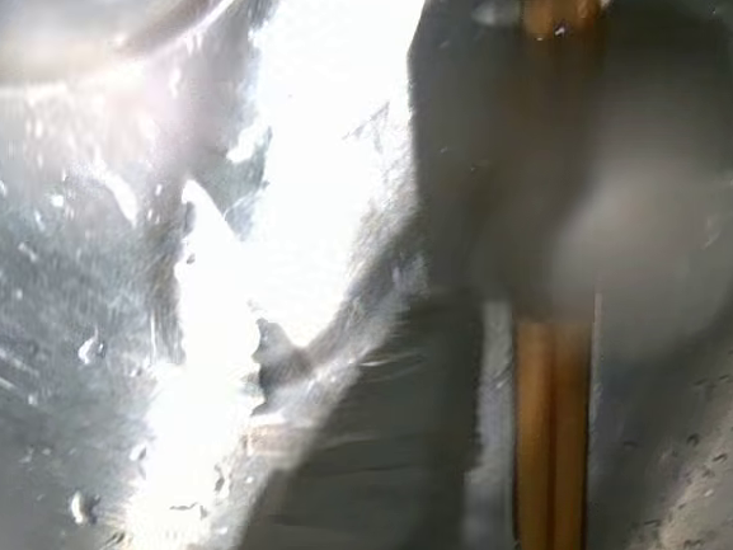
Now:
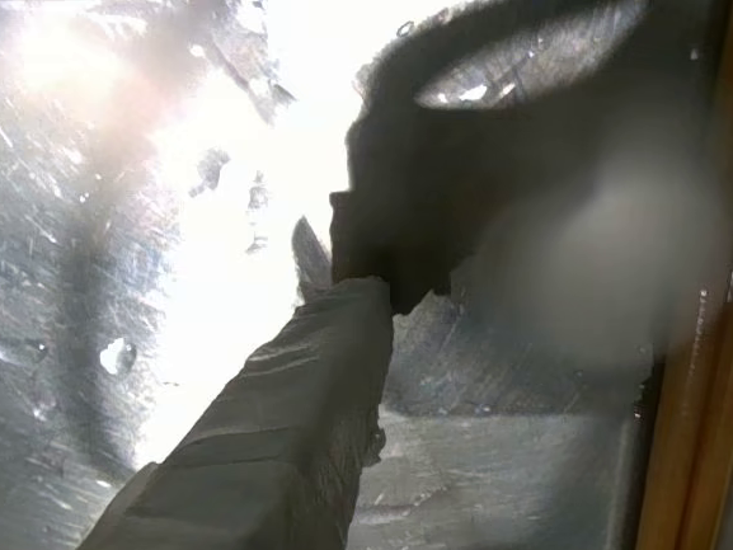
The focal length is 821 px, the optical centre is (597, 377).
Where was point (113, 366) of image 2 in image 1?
[89, 359]
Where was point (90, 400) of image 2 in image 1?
[72, 387]
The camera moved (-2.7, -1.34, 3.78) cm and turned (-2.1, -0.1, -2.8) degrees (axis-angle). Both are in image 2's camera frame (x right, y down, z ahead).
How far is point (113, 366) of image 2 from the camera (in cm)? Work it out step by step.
In image 1: (89, 359)
Lens distortion: small
Without the rotation = (89, 359) rotated by (2.1, 0.1, 2.8) degrees = (92, 304)
Parallax in y = 304 − 366 = -62 px
Pixels from centre = 304 − 377 = -73 px
Depth = (focal length × move down − pixels from centre × move ahead) / parallax = (821 × (-1.34) − (-73) × 3.78) / (-62) = (-1100.14 − (-275.94)) / (-62) = -824.2 / (-62) = 13.3 cm
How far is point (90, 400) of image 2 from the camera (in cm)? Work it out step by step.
In image 1: (72, 387)
Lens distortion: small
Without the rotation = (72, 387) rotated by (2.1, 0.1, 2.8) degrees = (74, 331)
Parallax in y = 331 − 400 = -69 px
Pixels from centre = 331 − 377 = -46 px
Depth = (focal length × move down − pixels from centre × move ahead) / parallax = (821 × (-1.34) − (-46) × 3.78) / (-69) = (-1100.14 − (-173.88)) / (-69) = -926.26 / (-69) = 13.4 cm
